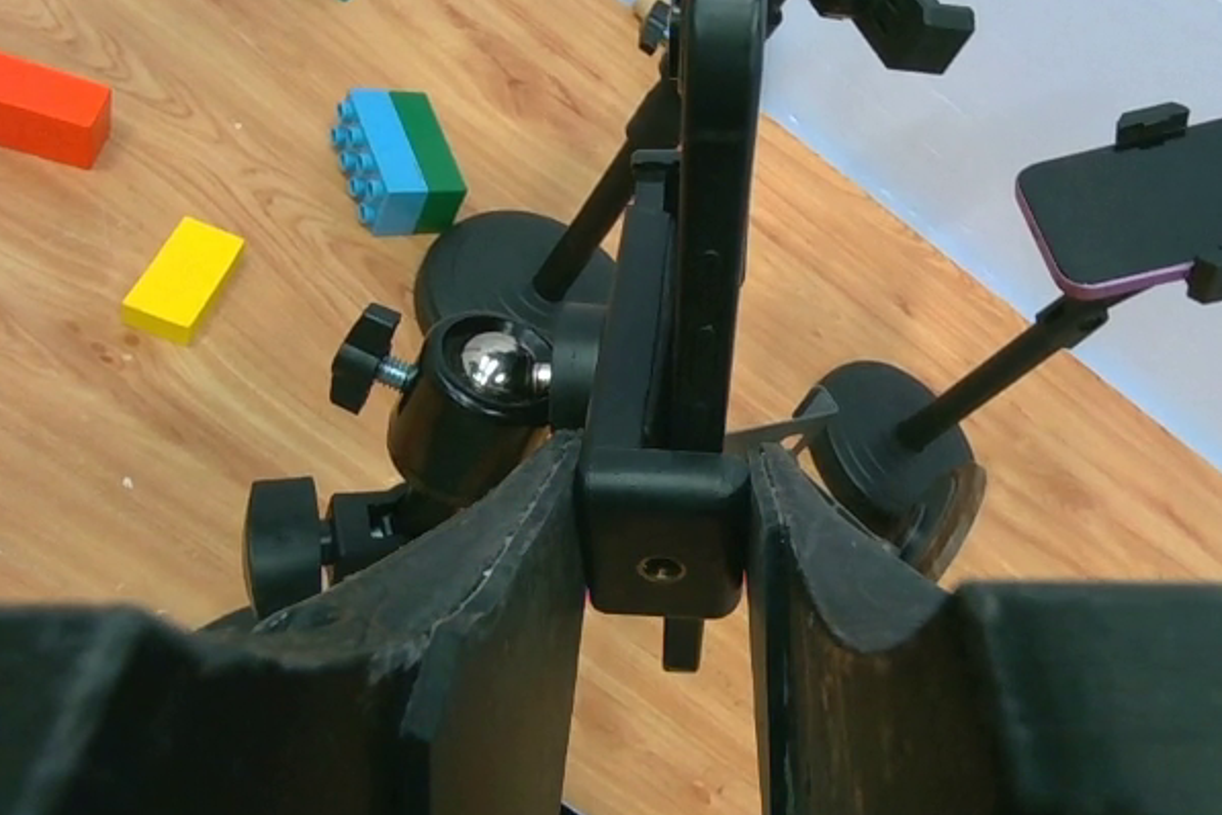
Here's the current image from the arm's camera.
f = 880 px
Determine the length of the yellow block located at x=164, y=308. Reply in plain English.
Approximately 5.0 centimetres.
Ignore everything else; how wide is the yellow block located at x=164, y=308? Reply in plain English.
Approximately 2.6 centimetres.
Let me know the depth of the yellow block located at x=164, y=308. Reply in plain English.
I'd say 32.6 centimetres.
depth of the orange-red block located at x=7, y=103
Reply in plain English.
Somewhere near 32.7 centimetres.
